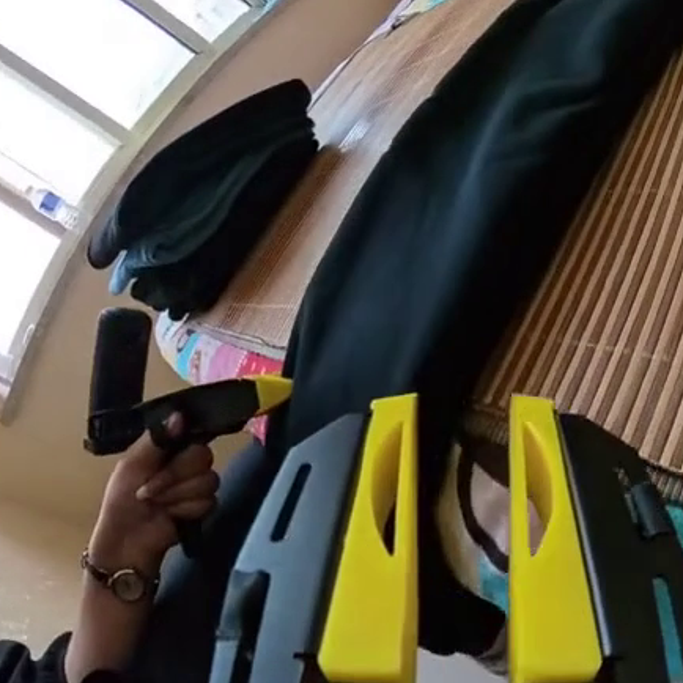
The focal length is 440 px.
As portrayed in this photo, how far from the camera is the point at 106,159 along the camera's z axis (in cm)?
168.3

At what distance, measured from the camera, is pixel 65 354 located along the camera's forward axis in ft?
4.960

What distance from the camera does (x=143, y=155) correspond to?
1549 mm

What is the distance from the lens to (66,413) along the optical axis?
1516 mm

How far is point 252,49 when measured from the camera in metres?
1.643

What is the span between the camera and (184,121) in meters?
1.596
